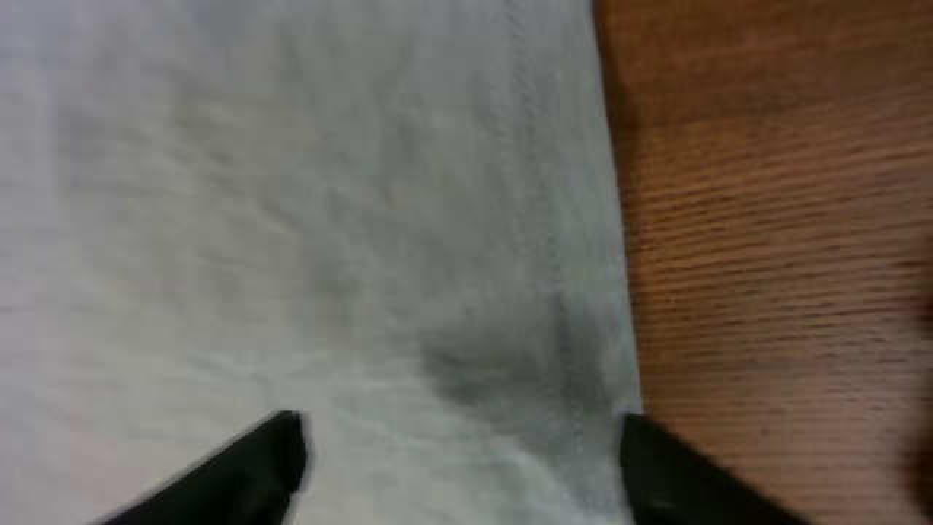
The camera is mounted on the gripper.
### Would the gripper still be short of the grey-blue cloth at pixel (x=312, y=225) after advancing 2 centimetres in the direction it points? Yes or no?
Yes.

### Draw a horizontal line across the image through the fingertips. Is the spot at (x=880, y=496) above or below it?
Below.

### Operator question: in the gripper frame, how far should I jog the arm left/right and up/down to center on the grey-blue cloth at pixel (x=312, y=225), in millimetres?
36 left / 32 up

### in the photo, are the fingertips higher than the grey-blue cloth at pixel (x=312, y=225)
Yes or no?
No.

